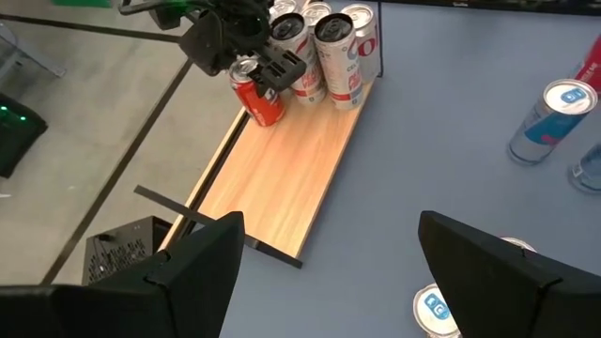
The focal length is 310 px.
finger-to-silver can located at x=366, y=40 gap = 0.44 m
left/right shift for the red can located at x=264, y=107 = left by 0.08 m
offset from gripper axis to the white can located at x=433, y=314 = right by 0.12 m and down by 0.18 m
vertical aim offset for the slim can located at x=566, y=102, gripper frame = up by 0.01 m
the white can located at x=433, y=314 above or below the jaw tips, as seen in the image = below
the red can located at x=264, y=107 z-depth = 0.52 m
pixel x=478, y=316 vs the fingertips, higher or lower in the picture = lower
